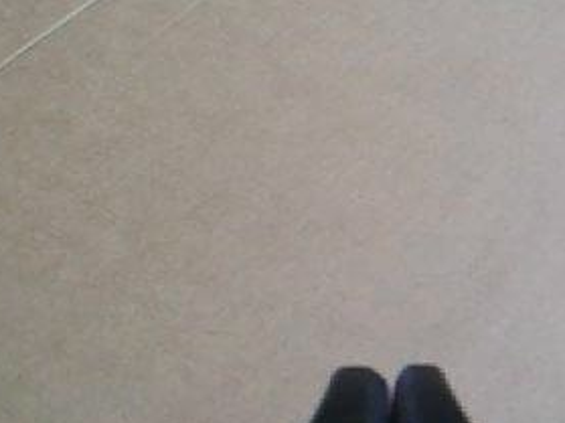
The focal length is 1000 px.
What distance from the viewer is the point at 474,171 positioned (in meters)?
0.30

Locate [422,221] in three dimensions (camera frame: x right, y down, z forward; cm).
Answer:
(4.2, 0.3, 29.5)

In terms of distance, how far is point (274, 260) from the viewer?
291 millimetres

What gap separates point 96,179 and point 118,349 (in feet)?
0.19

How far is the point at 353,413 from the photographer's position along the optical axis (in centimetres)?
10.4

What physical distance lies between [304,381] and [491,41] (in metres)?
0.14

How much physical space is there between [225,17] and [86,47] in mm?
48

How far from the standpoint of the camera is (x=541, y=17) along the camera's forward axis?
337mm

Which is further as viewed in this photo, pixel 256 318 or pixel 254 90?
pixel 254 90

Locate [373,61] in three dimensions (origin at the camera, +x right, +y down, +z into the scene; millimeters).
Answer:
(30, -50, 330)

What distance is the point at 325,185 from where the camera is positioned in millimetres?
304

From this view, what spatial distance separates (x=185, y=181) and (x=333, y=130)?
1.92 inches

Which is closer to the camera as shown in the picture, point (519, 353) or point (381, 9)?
point (519, 353)

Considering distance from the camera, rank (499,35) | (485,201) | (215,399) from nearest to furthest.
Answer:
(215,399) < (485,201) < (499,35)

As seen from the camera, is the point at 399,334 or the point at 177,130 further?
the point at 177,130

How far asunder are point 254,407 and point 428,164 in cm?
9.3

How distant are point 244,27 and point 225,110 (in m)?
0.04

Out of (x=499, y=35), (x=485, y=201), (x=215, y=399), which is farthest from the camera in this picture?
(x=499, y=35)

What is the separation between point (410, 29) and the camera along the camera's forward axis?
338 mm

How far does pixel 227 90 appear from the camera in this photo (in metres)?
0.33

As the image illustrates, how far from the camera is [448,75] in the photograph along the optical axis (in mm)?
325

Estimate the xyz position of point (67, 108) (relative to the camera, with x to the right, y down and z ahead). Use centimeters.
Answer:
(-6.8, -3.3, 32.7)

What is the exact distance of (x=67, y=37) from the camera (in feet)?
1.13
